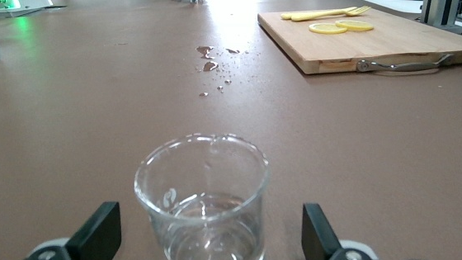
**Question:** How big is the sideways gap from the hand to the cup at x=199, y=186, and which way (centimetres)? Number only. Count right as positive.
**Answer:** -1.1

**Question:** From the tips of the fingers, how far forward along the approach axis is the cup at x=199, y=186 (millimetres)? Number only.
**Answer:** 28

